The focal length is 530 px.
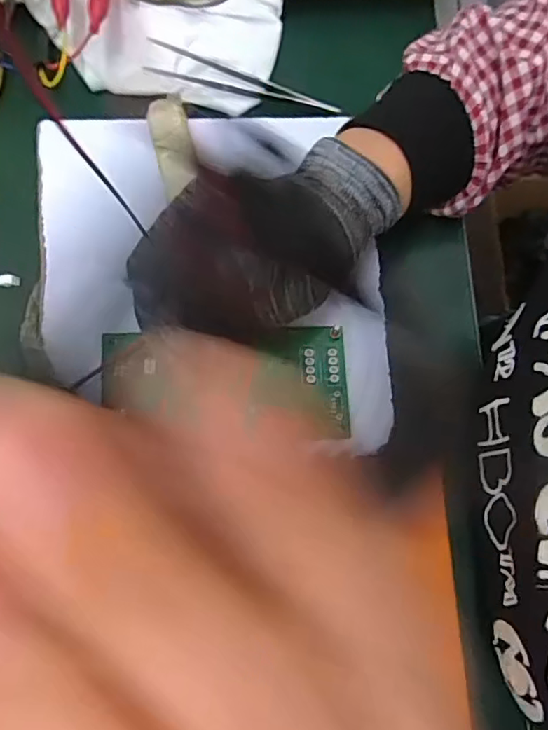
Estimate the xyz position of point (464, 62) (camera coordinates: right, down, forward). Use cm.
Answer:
(10.0, -15.1, 29.1)

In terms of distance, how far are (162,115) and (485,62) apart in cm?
18.4

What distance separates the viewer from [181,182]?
33.5cm

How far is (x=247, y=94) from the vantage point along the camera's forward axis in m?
0.358

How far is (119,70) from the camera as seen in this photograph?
1.175 feet

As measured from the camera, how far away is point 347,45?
1.276ft

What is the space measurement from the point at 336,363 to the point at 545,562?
0.482ft

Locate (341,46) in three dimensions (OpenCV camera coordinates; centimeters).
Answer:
(4.9, -21.0, 38.9)

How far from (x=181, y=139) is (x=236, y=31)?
0.086 m

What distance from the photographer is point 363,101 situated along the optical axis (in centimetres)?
40.3

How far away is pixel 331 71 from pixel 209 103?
9.7 centimetres

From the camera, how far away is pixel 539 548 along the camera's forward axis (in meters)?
0.216

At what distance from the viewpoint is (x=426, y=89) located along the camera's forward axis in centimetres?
30.5

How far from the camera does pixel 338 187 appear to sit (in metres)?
0.270

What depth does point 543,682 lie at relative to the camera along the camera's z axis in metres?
0.206

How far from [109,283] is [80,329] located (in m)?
0.031

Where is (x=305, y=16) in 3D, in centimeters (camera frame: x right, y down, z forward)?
(2.4, -22.1, 37.7)

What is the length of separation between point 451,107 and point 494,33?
1.72 inches
